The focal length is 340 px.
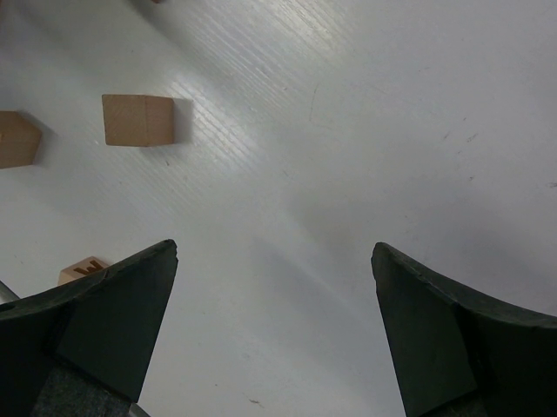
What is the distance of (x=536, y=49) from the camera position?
17.2 cm

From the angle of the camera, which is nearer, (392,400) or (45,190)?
(392,400)

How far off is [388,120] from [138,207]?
181mm

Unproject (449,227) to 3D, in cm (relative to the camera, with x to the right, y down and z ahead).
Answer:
(9.8, 1.2, 20.3)

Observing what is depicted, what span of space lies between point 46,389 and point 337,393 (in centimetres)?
22.2

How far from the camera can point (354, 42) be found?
19.0 cm

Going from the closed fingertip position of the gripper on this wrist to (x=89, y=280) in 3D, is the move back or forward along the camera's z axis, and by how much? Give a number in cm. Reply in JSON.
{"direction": "back", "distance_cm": 5.1}

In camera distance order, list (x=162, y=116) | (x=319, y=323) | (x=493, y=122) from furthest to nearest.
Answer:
1. (x=319, y=323)
2. (x=162, y=116)
3. (x=493, y=122)

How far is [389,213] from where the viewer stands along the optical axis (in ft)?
0.686

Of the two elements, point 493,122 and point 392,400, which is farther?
point 392,400

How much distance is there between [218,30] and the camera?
0.205 meters

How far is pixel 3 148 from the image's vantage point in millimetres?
230

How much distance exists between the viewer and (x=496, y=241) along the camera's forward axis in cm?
19.9

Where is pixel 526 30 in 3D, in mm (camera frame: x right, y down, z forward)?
(122, -89, 172)

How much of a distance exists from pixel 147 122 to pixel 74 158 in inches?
3.58

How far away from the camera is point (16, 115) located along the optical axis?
0.249 meters

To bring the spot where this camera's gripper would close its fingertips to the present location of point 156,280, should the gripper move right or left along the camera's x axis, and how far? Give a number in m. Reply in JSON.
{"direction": "left", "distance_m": 0.043}

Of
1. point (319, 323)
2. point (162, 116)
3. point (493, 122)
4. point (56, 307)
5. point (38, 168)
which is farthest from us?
point (38, 168)

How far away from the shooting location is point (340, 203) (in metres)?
0.214

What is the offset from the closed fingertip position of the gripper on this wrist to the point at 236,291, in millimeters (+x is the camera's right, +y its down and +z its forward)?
(-30, 43, 97)

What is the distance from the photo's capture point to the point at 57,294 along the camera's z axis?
88 mm

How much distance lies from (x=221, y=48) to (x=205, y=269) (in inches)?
5.88

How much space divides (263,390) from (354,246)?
5.50 inches

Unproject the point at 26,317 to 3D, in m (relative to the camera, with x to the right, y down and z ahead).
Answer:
(-0.051, 0.022, 0.067)

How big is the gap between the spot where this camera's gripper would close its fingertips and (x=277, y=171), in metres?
0.080

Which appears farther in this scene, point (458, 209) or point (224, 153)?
point (224, 153)

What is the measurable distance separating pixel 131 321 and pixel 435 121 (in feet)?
0.585
